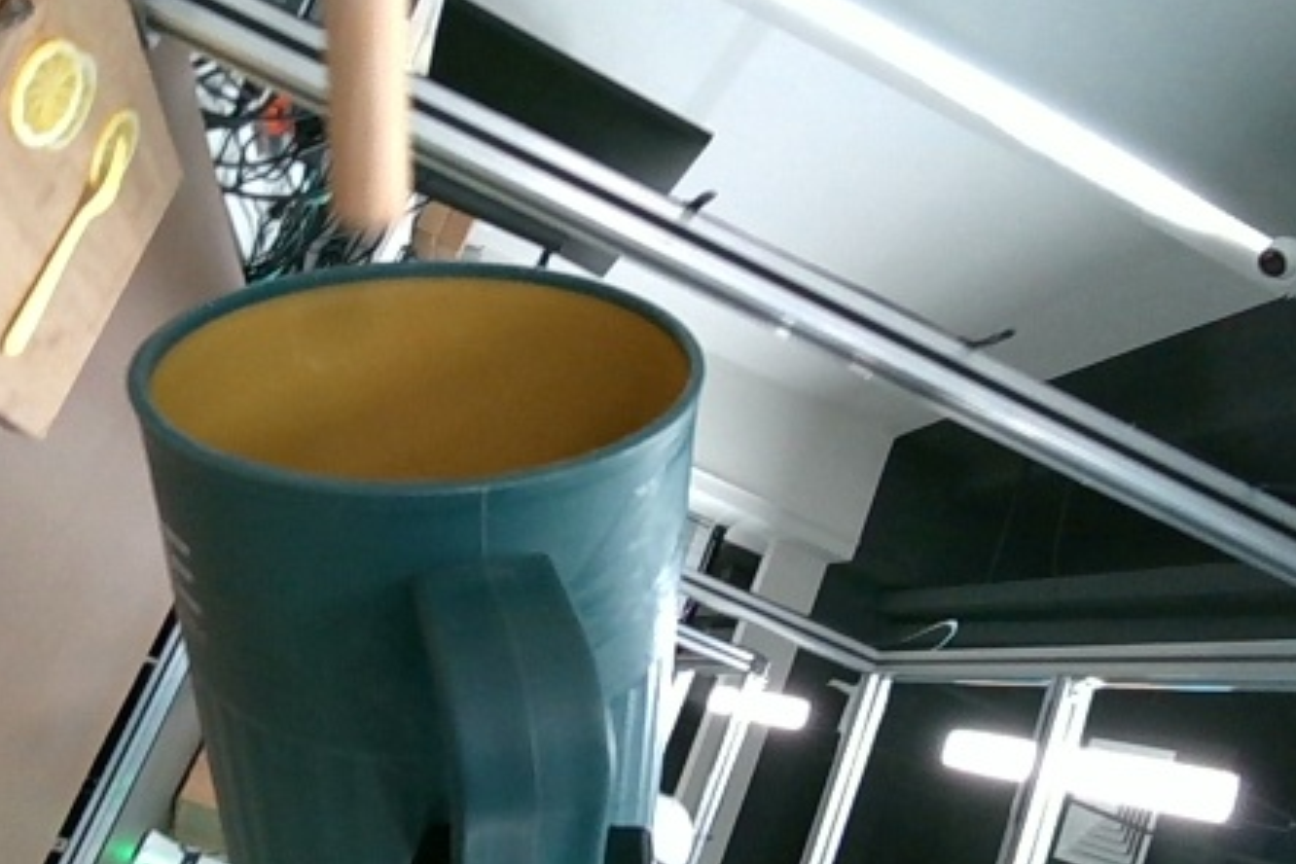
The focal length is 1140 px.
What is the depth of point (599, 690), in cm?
12.4
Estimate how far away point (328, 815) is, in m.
0.15
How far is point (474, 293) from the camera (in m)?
0.19
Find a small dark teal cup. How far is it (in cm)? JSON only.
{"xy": [500, 421], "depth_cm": 20.1}
